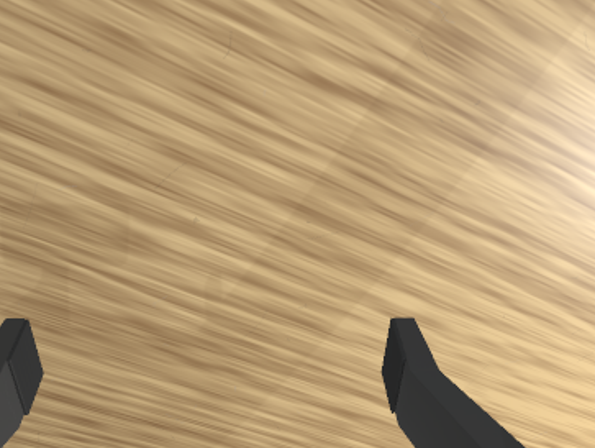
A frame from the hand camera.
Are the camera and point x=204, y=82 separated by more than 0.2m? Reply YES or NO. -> YES
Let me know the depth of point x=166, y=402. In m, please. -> I'd say 0.464m.
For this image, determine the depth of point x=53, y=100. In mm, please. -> Somewhere near 325mm.
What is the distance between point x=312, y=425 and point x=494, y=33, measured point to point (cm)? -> Looks like 32.9cm.
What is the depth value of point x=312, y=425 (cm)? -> Point x=312, y=425 sits about 49.6cm away.
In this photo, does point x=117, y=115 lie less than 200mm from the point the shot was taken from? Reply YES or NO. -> NO
